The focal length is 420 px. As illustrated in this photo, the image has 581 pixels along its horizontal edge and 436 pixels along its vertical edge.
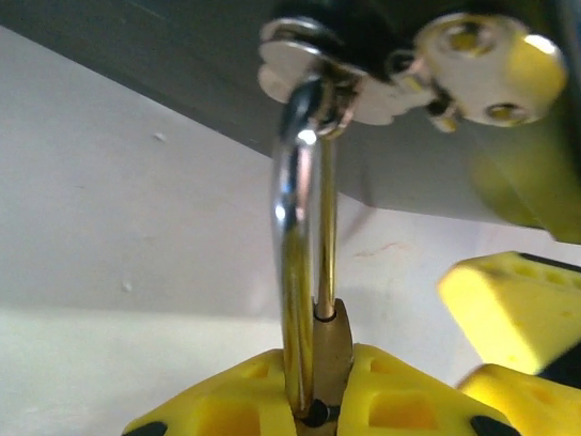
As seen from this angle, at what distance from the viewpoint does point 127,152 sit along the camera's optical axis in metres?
0.10

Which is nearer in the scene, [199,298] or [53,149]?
[53,149]

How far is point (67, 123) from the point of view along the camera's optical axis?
8.7 cm

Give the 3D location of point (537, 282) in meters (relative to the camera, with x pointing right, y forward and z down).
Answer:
(0.091, 0.150, 0.024)

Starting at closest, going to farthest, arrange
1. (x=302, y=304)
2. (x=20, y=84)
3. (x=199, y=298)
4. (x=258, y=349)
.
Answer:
(x=302, y=304), (x=20, y=84), (x=199, y=298), (x=258, y=349)

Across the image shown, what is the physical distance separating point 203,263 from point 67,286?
35mm

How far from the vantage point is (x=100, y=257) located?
96mm

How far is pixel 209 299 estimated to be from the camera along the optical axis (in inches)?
4.78

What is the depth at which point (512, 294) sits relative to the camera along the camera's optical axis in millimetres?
150

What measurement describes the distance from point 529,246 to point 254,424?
1.454 ft

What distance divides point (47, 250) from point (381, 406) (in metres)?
0.07

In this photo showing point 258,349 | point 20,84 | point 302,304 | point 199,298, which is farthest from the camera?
point 258,349

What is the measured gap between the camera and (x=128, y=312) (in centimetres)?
10.3

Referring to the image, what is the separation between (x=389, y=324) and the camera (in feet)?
0.69

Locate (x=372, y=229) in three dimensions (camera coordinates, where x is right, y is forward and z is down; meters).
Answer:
(0.036, 0.183, 0.005)

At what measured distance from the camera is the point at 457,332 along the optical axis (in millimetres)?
290

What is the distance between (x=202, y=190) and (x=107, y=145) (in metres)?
0.03

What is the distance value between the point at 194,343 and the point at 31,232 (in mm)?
53

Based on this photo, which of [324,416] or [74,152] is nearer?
[324,416]

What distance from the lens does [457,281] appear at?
156 mm

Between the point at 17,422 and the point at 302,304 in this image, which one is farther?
the point at 17,422

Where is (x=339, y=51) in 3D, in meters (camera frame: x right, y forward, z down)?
(0.005, 0.046, -0.018)
